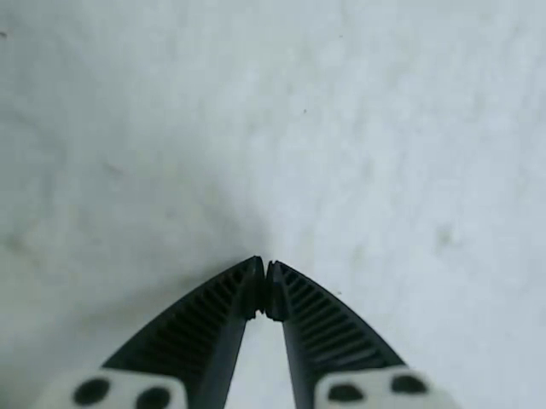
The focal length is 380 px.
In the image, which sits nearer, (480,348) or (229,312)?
(229,312)

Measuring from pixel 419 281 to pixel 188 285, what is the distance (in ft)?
0.278

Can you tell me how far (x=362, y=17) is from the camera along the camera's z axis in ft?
0.431

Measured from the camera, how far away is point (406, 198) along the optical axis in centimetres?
14.0

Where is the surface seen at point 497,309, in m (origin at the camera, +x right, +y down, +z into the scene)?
(0.087, 0.042, 0.156)

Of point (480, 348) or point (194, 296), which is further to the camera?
point (480, 348)

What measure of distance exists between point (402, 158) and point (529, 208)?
0.196 ft

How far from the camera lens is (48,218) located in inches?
4.50

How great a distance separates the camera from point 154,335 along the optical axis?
0.091 metres

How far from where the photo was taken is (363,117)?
13.4 centimetres

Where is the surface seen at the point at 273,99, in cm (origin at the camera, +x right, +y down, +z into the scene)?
(-0.3, -3.5, 12.6)

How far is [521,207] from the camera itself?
0.499ft

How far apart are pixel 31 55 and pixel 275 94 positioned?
0.072m

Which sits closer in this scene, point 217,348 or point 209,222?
point 217,348

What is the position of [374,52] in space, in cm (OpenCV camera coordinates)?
(3.1, -5.2, 13.3)

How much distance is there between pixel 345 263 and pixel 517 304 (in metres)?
0.079

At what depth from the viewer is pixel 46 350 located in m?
0.119

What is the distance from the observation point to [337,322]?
0.094 m

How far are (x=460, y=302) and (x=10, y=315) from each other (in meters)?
0.155

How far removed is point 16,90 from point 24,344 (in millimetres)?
76

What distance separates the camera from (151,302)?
0.124 meters
